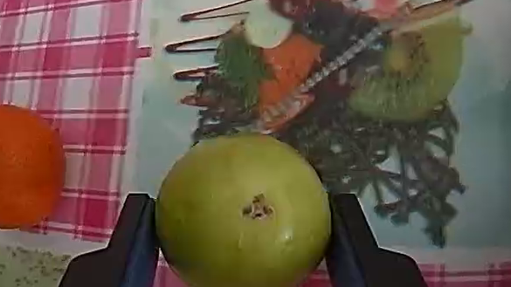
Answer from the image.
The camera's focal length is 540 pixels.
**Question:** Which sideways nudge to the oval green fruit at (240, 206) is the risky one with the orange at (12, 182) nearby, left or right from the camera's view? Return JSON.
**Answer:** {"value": "left"}

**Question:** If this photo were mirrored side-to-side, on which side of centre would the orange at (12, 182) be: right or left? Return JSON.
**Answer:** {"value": "right"}

